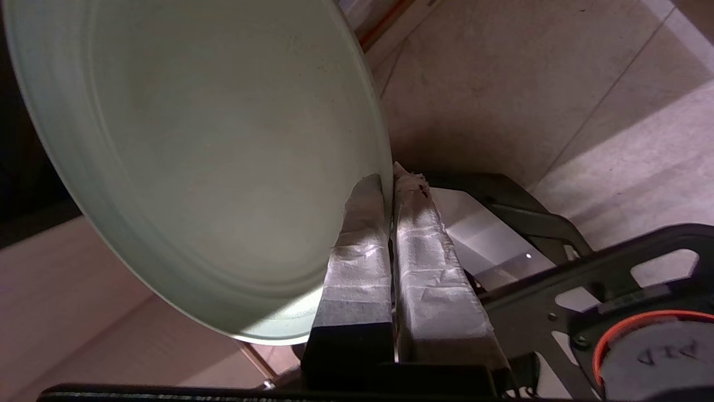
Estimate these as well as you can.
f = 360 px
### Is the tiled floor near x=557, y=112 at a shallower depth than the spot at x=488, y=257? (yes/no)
No

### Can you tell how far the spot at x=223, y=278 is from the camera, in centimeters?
Roughly 20.3 cm

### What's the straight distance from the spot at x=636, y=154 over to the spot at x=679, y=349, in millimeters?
Roughly 519 mm

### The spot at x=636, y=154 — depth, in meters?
Roughly 0.594 m

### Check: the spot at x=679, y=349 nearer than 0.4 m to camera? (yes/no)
Yes

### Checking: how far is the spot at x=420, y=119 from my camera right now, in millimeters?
Roughly 708 mm

